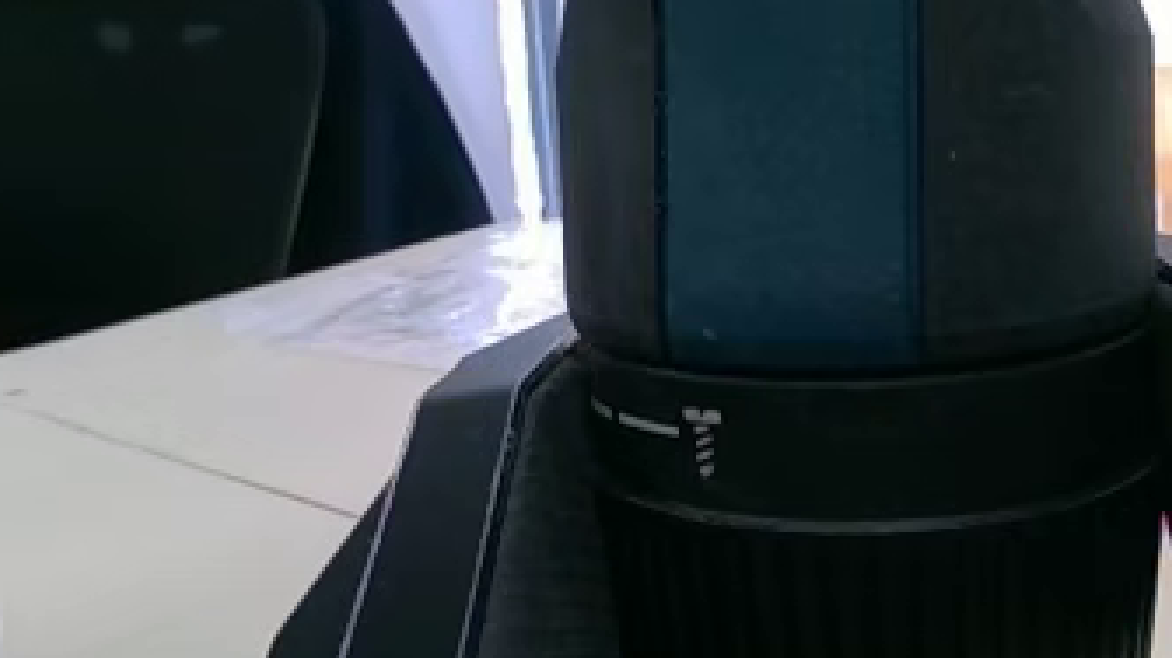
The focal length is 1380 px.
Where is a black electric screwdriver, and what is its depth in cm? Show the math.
Location: (858, 50)
Endpoints: (566, 173), (1150, 154)
Apparent span = sqrt((1150 - 566)^2 + (173 - 154)^2) = 584 px
Physical span ≈ 3.5 cm
Depth = focal length * physical span / apparent span = 1380 * 3.5 / 584 = 8.3 cm
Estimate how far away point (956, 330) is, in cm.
7.7
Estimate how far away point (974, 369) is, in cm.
7.7
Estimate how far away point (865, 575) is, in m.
0.080
